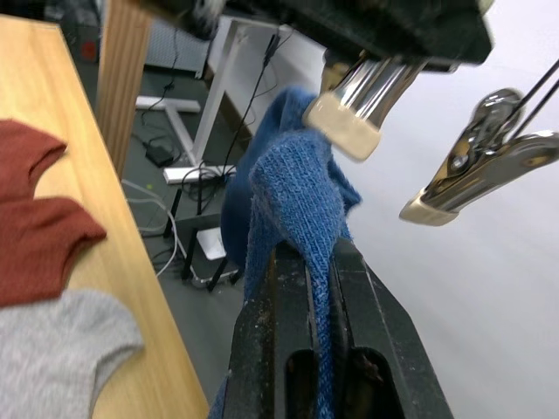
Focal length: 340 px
The estimated distance from the cream-tipped clip near <349, 118> to pixel <389, 88> is 15 mm.
In the depth comparison of pixel <27, 374> and pixel <389, 88>, the closer one is pixel <389, 88>.
The cream-tipped clip near <349, 118> has a depth from the camera of 111 mm.
Going straight from pixel <27, 374> to pixel <211, 34> covers 216 mm.
In this photo, of pixel <73, 92> and pixel <370, 26>, the one closer to the camera is pixel <370, 26>.
The range from the camera to pixel <322, 374> is 66 mm.
From the lens, pixel <211, 34> is about 93 mm away.
The photo places pixel <339, 98> at a depth of 109 mm.
